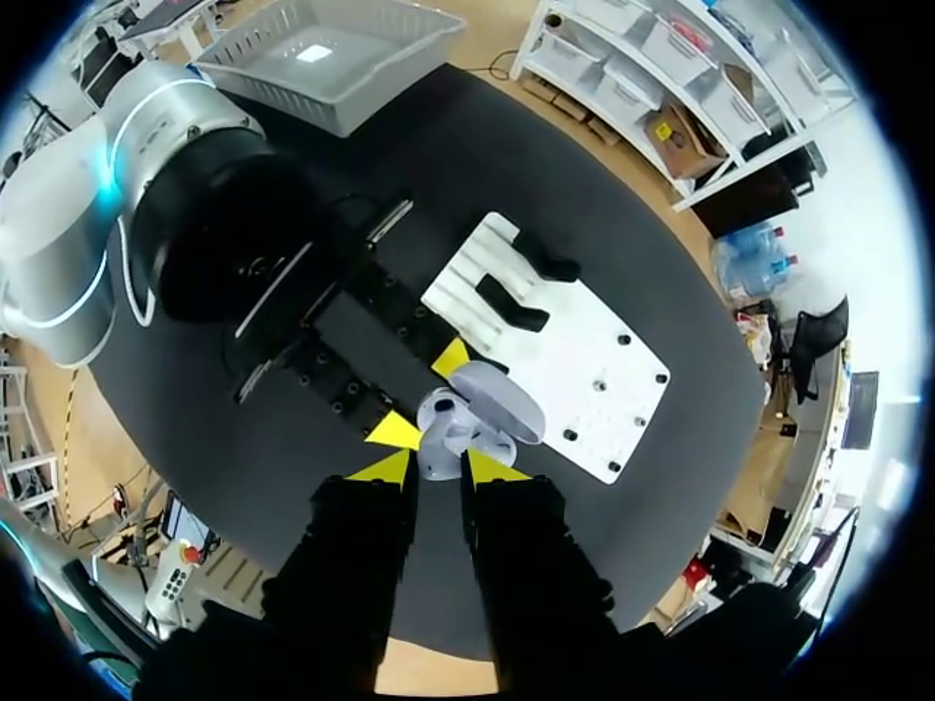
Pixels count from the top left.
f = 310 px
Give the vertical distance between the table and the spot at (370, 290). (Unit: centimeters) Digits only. 14.4
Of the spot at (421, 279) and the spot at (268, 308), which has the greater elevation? spot at (268, 308)
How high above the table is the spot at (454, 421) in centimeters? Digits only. 15.3
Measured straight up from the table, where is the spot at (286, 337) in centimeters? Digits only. 15.0
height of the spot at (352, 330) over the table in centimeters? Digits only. 0.0
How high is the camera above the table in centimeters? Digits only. 28.2
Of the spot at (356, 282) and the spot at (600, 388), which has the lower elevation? spot at (600, 388)
